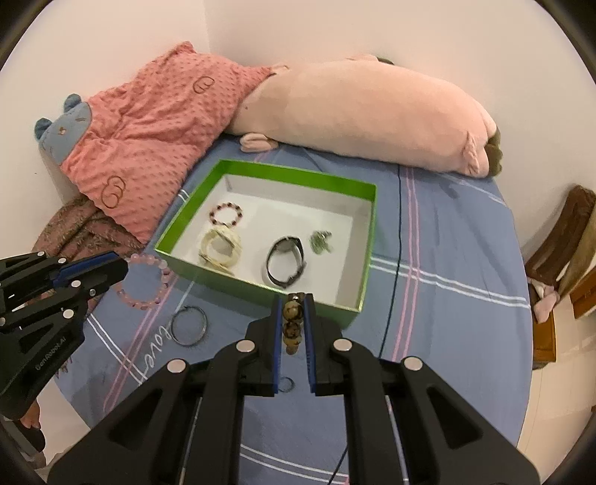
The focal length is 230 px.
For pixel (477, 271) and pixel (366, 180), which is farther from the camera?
pixel (366, 180)
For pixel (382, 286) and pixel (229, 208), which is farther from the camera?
pixel (229, 208)
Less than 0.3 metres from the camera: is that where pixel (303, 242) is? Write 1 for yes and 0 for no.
0
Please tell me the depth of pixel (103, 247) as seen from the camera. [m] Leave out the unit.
0.309
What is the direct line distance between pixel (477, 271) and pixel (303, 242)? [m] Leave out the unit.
0.326
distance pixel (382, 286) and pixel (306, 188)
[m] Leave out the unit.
0.201
